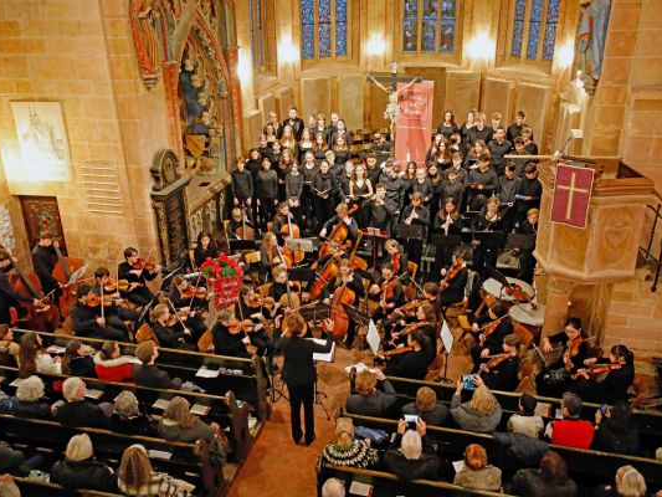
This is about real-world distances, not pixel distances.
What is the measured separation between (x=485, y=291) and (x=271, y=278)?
10.8 ft

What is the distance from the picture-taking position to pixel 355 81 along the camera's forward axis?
720 inches

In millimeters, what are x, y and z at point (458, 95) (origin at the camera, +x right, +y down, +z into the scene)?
(3516, -4217, 17662)

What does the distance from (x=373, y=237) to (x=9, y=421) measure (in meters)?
6.24

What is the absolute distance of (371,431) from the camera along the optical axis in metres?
6.28

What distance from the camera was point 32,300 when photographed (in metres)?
8.89

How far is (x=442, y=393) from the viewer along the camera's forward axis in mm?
7003

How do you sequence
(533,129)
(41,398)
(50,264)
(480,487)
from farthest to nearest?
(533,129)
(50,264)
(41,398)
(480,487)

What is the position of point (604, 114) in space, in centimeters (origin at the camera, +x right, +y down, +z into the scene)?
(338, -165, 798)

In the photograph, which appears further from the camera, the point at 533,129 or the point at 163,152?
the point at 533,129

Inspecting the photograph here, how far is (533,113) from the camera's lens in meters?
15.8

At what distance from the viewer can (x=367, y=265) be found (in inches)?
420

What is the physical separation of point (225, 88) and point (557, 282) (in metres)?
8.14

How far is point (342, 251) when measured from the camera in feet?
31.1

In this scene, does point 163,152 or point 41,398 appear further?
point 163,152

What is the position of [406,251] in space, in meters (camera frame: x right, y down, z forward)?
(1.28, 0.05, 10.85)

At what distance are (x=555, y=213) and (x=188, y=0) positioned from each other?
24.4 feet

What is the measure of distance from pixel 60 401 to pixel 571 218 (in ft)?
18.9

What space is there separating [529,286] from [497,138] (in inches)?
181

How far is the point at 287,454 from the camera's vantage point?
7279mm

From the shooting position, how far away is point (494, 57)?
17002 mm

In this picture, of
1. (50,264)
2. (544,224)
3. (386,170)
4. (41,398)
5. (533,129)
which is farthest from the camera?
(533,129)

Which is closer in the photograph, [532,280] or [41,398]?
[41,398]
